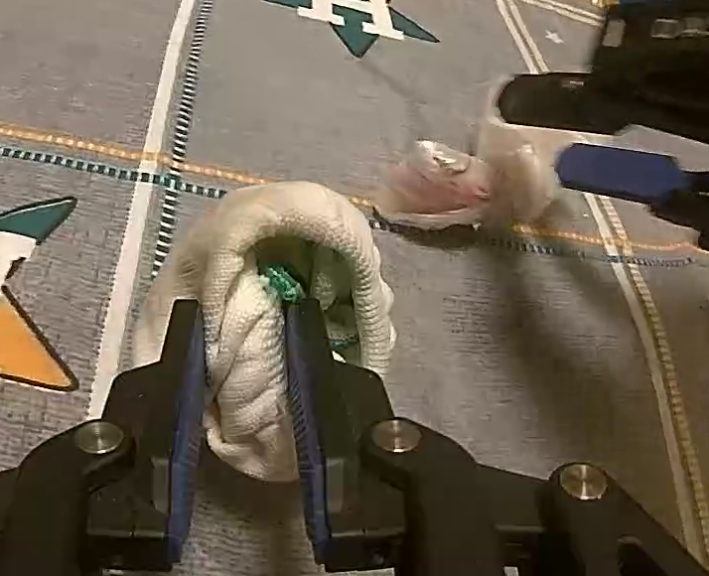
**Question:** Find the distance between the grey star-patterned tablecloth at x=55, y=57 and the crumpled white paper wad at x=517, y=175. [centimetres] Leave out the unit.
**Answer:** 19.5

**Question:** Find the distance between point x=495, y=390 and point x=116, y=284. [centimetres] Leave out the unit.
**Answer:** 12.8

**Question:** Find the distance between point x=0, y=211 and point x=621, y=481. [centimetres] Leave out the unit.
**Answer:** 23.3

**Question:** Find the distance between point x=218, y=237 and point x=165, y=16. [centimetres] Leave out the unit.
**Answer:** 19.8

**Question:** Depth to the crumpled white paper wad at x=517, y=175, please. [centimetres] Leave out the unit.
**Answer:** 22.3

**Question:** What distance separates point x=144, y=484 from the camera in centimetres? Leave out the unit.
**Answer:** 7.7

